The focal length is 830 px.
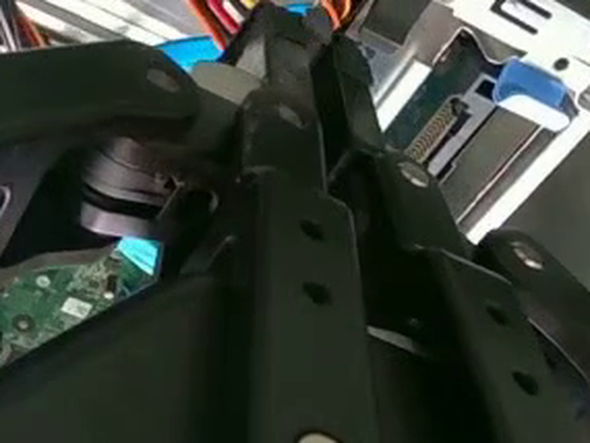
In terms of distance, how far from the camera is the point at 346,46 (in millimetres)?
157

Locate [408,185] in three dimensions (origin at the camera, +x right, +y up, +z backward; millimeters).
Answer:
(17, 6, -128)

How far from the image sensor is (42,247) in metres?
0.102

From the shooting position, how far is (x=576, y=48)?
0.539ft

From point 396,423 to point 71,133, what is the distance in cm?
4.8

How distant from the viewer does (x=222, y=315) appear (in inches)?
3.31

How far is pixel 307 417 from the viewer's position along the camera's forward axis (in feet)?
0.227

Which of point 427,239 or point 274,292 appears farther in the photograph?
point 427,239

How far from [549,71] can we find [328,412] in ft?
0.428

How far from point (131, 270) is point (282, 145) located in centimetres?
30.1

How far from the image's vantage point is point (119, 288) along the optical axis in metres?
0.412

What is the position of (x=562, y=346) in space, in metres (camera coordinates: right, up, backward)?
(0.034, -0.016, -0.110)

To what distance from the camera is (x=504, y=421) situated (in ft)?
0.267

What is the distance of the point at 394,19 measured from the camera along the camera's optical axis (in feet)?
0.514

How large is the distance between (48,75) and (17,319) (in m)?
0.351

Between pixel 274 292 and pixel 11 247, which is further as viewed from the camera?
pixel 11 247

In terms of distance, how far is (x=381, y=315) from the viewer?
4.47 inches

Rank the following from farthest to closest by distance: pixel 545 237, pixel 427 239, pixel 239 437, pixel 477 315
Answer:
1. pixel 545 237
2. pixel 427 239
3. pixel 477 315
4. pixel 239 437

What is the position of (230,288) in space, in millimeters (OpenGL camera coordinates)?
(-7, -7, -85)

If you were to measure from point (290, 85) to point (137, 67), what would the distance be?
3.2 centimetres

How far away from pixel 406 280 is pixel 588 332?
1.01 inches

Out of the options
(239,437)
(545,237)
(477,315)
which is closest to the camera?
(239,437)

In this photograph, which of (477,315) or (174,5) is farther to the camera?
(174,5)
